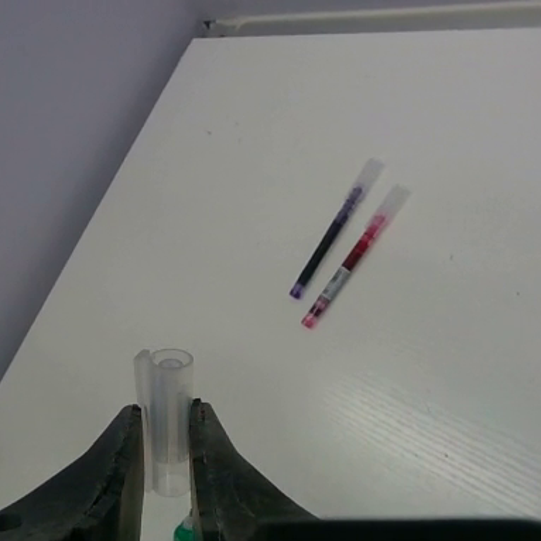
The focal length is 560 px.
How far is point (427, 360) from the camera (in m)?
0.404
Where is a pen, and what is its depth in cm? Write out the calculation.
Pixel: (394, 198)
Opposite edges: (303, 325), (403, 188)
Size in pixels = √((403 - 303)² + (325 - 188)²) = 170 px
Physical size ≈ 14.1 cm
Depth = focal length × physical size / size in pixels = 560 × 14.1 / 170 = 46.4 cm
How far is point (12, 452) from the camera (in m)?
0.657
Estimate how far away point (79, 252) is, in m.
0.712
